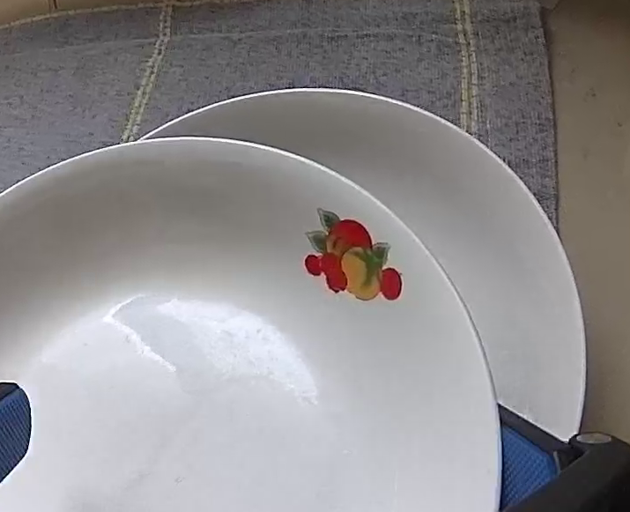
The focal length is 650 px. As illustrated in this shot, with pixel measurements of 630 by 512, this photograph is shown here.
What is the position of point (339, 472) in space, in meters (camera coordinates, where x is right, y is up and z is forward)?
(0.006, -0.047, 0.139)

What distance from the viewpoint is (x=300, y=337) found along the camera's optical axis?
0.156 m

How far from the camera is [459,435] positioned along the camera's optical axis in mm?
118

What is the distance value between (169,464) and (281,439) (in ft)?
0.093

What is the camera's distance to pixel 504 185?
0.161 metres

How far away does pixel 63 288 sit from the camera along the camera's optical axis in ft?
0.564

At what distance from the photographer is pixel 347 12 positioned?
275 mm

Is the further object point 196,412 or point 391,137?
point 391,137

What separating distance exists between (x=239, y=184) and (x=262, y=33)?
0.148m

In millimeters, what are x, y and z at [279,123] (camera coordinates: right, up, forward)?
(-10, 39, 191)

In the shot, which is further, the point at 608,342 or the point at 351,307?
the point at 608,342

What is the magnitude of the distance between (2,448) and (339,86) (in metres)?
0.192

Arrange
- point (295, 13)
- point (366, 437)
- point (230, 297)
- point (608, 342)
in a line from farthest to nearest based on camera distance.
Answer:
1. point (295, 13)
2. point (608, 342)
3. point (230, 297)
4. point (366, 437)

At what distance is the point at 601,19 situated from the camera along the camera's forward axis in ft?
0.808

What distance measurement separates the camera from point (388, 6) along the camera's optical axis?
270 millimetres

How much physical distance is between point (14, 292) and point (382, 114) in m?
0.113

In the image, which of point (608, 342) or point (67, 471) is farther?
point (608, 342)

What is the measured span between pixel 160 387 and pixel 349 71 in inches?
6.14

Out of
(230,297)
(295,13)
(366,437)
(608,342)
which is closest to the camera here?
(366,437)

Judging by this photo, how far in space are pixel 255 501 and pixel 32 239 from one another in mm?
92

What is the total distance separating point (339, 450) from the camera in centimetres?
14.2

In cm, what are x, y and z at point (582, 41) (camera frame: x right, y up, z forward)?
(11.1, 8.5, 24.3)

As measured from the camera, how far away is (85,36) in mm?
313
